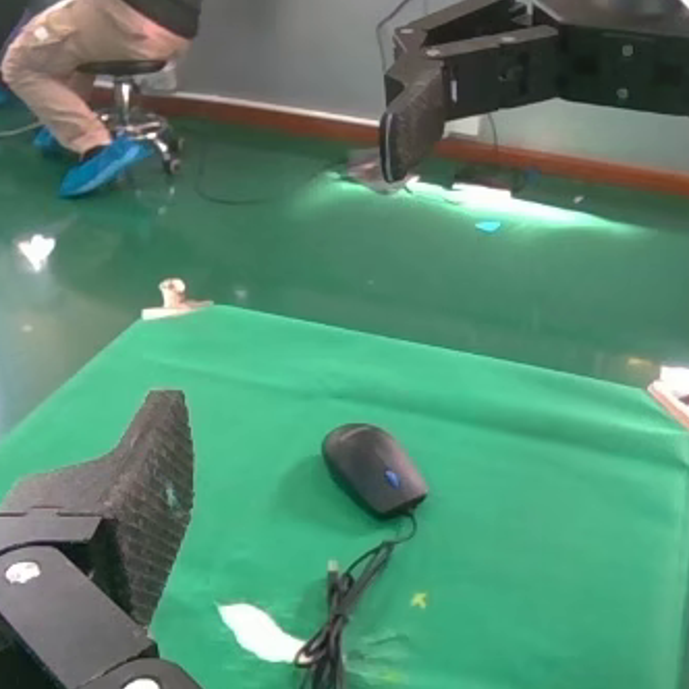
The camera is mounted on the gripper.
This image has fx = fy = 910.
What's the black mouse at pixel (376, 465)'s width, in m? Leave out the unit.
0.066
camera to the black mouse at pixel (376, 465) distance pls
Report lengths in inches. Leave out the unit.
30.0
